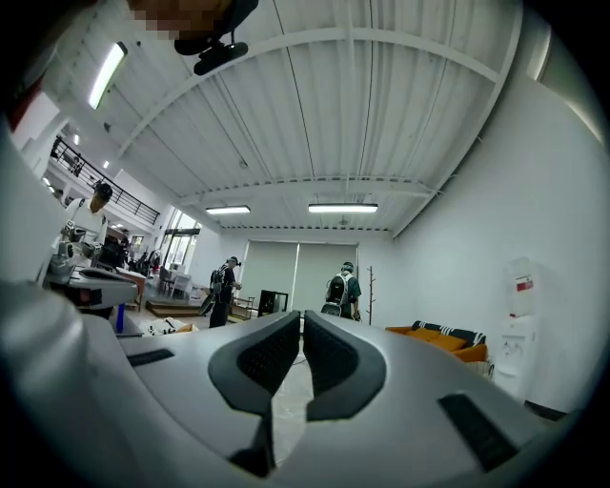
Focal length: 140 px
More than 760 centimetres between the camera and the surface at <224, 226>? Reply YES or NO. NO
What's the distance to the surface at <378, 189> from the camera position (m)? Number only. 2.074
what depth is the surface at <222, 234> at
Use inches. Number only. 184.2
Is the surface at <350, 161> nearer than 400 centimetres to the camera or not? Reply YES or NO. YES
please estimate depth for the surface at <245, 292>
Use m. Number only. 4.078
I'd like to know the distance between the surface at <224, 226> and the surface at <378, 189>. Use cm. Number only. 470.4
